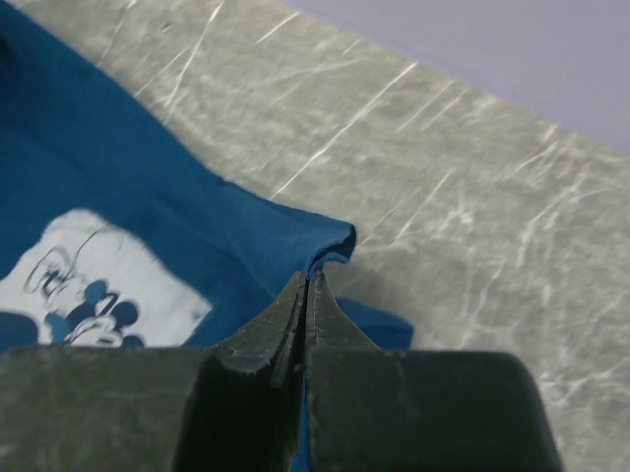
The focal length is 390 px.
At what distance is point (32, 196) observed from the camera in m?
0.383

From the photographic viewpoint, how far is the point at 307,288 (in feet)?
0.416

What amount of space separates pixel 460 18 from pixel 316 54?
0.535 ft

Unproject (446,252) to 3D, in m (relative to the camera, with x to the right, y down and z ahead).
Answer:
(0.118, 0.017, 0.369)

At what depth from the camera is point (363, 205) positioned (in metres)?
0.383

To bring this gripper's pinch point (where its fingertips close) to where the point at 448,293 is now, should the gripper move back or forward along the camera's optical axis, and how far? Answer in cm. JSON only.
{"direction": "forward", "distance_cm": 20.9}

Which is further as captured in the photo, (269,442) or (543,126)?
(543,126)

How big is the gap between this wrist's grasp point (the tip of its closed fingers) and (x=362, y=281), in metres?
0.219

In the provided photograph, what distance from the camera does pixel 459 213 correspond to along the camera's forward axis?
0.379 metres

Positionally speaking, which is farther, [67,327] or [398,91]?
[398,91]

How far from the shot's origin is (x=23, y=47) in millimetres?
423

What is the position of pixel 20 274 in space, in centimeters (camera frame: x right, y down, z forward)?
(-28.8, 3.9, 36.5)

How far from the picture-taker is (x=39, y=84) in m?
0.418

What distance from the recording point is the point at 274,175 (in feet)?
1.289

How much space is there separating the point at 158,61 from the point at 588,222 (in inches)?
19.05

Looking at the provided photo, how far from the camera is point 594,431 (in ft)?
1.066

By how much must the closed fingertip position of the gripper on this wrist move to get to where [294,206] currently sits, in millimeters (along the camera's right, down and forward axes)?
(-22, -46, 234)

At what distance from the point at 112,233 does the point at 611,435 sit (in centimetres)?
48.4

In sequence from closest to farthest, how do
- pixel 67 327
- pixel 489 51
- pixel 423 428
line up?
pixel 423 428 → pixel 67 327 → pixel 489 51

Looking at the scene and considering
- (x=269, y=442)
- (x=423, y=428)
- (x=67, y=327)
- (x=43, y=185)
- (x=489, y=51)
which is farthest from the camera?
(x=489, y=51)

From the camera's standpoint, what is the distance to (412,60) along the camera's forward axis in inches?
16.82

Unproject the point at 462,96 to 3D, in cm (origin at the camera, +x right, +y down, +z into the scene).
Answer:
(15.0, -14.8, 41.4)

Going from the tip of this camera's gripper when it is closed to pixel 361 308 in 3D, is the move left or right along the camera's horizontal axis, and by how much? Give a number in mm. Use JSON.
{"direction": "right", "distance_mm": 41}

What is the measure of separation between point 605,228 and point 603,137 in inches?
3.84

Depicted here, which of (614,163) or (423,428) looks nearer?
(423,428)

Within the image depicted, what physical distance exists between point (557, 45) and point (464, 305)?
30.0 centimetres

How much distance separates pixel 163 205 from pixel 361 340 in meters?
0.344
